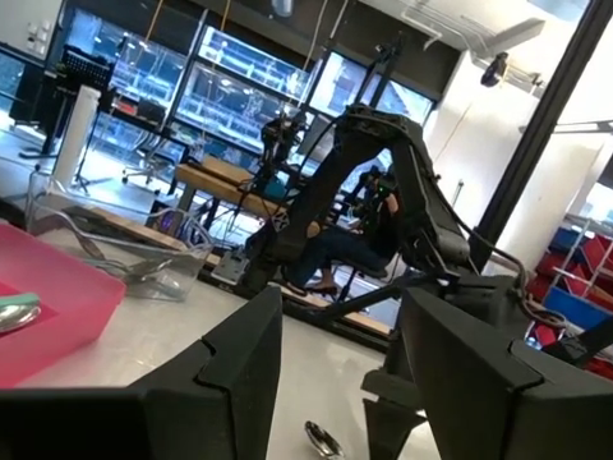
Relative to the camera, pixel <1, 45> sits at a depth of 377.8 centimetres.
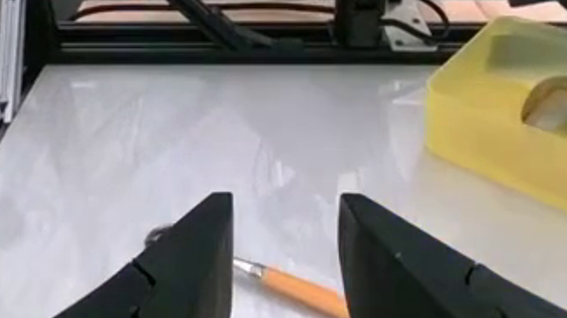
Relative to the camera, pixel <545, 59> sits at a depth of 59.5 centimetres.
